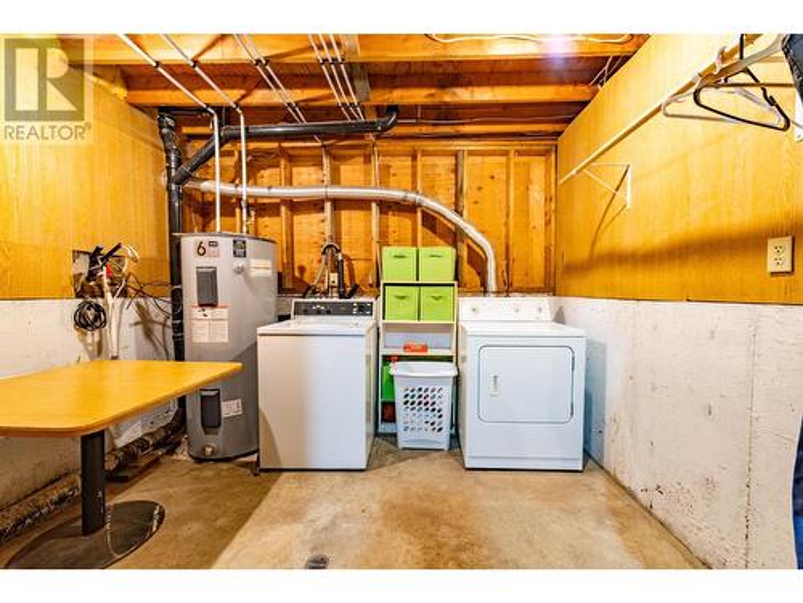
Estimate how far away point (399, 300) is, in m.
2.756
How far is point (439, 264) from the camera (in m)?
2.744
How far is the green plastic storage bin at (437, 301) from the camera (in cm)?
274.0
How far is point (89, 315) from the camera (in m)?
2.087
